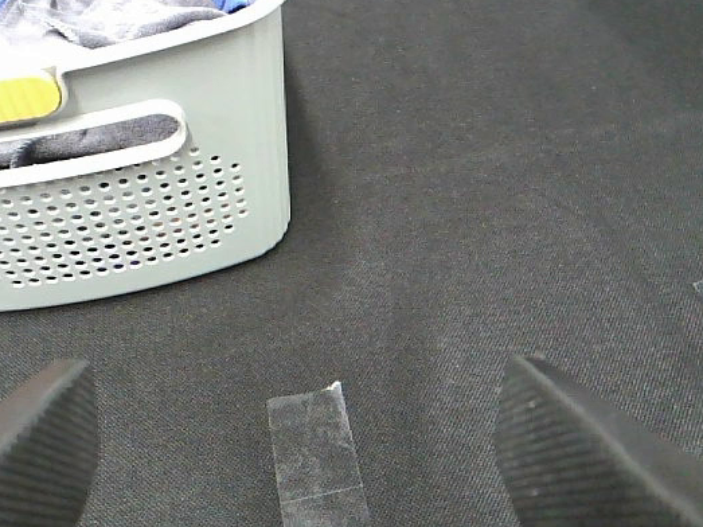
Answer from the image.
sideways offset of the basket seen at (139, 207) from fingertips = Left: 86 mm.
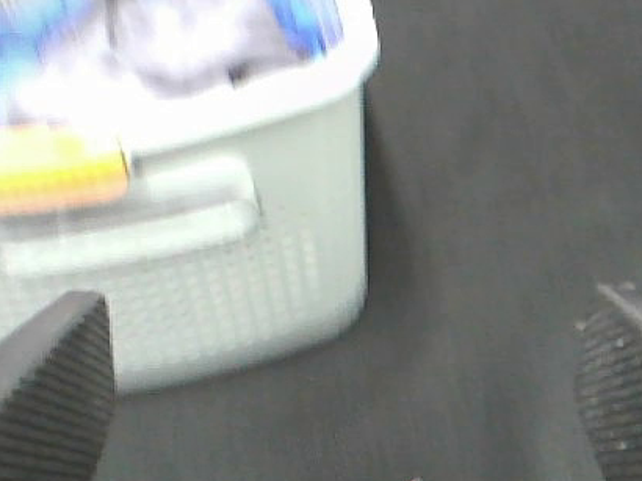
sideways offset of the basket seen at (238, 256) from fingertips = Left: 50 mm.
